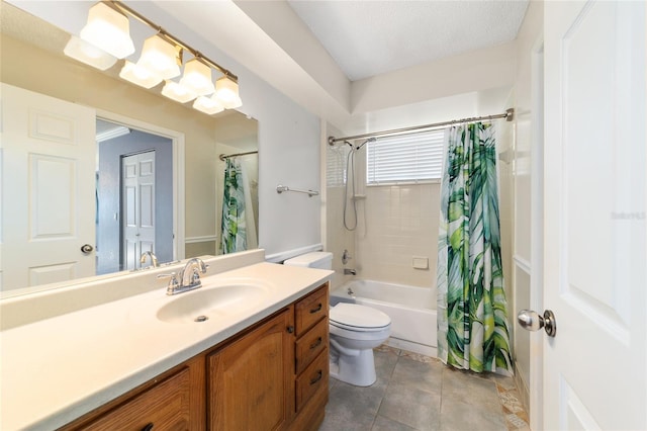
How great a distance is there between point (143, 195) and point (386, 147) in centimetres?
251

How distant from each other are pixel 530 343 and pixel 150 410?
1768 millimetres

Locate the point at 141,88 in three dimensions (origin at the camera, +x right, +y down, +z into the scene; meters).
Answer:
(-0.80, -0.56, 1.07)

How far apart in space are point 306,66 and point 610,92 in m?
1.53

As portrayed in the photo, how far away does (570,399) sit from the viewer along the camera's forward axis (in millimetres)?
548

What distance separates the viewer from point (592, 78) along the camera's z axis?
1.62ft

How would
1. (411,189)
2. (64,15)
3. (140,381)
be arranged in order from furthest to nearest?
(411,189)
(64,15)
(140,381)

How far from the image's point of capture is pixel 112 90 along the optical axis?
98 cm

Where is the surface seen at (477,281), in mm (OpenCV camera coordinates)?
(1153, 495, 1826)

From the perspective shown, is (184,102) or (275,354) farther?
(184,102)

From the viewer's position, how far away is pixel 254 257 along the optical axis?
5.18ft

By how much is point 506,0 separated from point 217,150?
73.9 inches

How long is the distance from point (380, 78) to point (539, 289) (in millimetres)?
1933

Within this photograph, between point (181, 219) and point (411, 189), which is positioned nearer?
point (181, 219)

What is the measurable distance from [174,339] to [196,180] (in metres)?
0.90

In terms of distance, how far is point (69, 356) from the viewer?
57cm

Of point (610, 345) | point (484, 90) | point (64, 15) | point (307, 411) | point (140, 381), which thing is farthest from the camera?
point (484, 90)

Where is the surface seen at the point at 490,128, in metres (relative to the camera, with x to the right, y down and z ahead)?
(1.32, -0.68, 1.93)

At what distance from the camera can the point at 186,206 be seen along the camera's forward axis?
1273mm

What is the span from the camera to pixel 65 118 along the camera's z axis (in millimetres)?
869

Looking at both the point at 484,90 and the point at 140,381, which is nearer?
the point at 140,381

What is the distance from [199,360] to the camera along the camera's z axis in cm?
68

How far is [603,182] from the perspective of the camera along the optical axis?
1.50ft
